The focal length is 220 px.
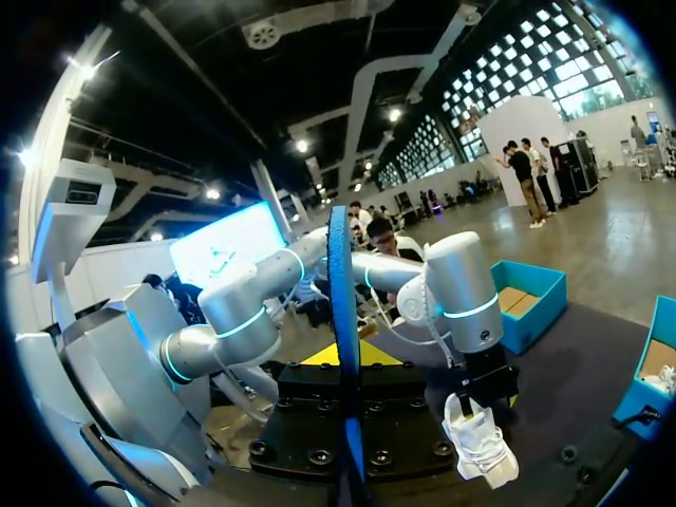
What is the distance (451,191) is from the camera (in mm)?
6724

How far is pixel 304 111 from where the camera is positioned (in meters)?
4.438

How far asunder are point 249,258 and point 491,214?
5.852 meters

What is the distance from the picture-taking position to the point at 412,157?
6.659 m

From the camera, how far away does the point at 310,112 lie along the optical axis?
14.955 ft

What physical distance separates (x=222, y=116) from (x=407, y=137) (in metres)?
5.636

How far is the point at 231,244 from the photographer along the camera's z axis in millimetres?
1741

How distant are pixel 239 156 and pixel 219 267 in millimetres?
4454

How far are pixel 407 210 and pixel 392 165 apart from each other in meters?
1.595

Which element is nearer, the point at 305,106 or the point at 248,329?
the point at 248,329

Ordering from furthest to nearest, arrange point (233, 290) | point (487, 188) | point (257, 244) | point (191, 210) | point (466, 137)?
point (487, 188), point (466, 137), point (191, 210), point (257, 244), point (233, 290)

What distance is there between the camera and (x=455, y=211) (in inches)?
256.32

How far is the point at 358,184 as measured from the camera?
268.38 inches

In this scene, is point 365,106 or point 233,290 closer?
point 233,290

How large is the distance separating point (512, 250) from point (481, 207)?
3650mm

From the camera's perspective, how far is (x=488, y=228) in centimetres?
432.5

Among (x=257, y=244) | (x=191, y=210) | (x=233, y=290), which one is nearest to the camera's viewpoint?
(x=233, y=290)

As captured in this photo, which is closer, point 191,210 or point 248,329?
point 248,329

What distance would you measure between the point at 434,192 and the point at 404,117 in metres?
2.734

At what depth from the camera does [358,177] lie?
22.274 feet

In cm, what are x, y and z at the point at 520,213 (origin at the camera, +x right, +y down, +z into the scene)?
(401.1, -110.0, 415.5)

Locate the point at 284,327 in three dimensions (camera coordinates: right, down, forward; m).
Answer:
(-1.367, 1.365, 4.157)

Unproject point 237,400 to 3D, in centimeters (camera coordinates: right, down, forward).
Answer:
(-91.7, 111.8, 132.3)
